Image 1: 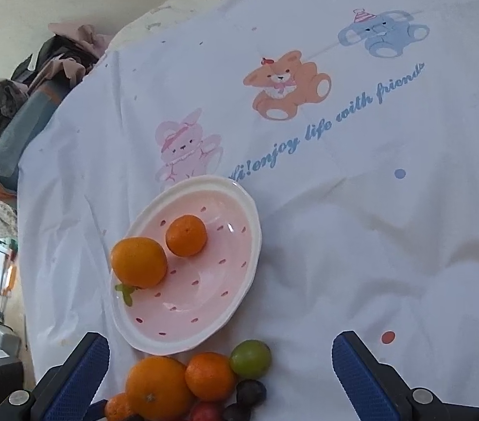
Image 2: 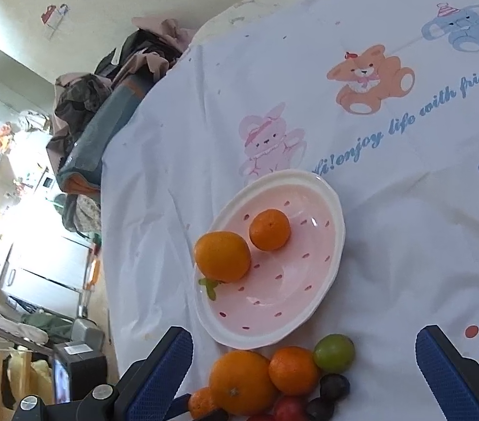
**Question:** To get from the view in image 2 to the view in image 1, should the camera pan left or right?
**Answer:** right

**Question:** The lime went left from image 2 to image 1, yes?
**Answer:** yes

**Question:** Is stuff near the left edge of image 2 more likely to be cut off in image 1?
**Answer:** yes

